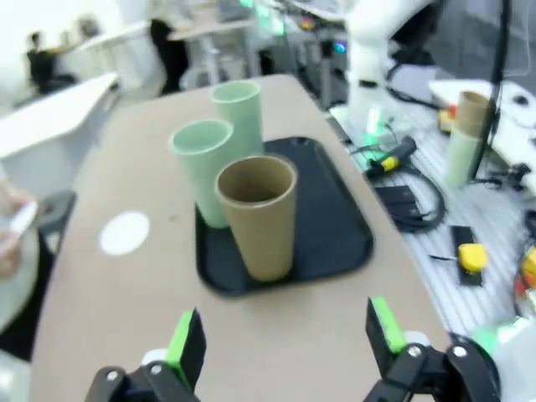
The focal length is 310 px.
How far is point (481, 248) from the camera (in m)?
0.519
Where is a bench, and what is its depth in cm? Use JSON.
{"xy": [452, 218], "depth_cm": 63.4}
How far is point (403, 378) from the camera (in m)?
0.076
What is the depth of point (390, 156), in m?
0.743
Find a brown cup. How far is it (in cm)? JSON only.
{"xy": [259, 218], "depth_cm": 30.5}
